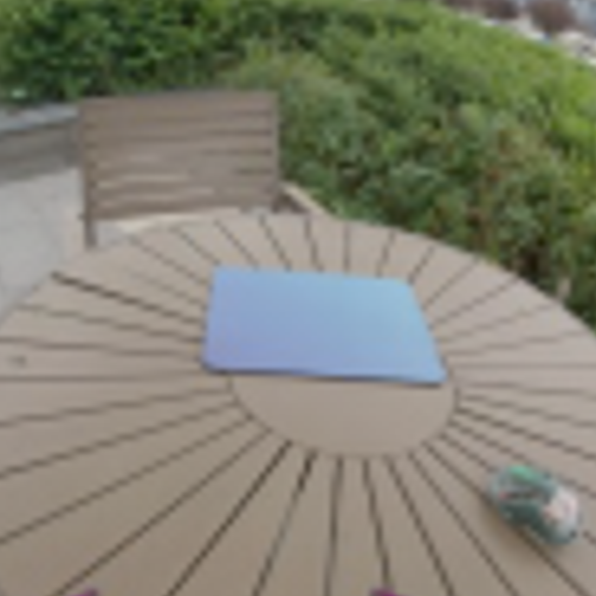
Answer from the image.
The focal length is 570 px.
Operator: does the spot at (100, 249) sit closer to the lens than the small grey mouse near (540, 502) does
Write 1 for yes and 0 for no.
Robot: 0
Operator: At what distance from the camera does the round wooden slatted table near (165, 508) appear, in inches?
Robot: 16.2 inches.
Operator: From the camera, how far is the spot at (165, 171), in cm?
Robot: 127.0 centimeters.
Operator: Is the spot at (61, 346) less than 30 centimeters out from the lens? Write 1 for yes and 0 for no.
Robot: 0
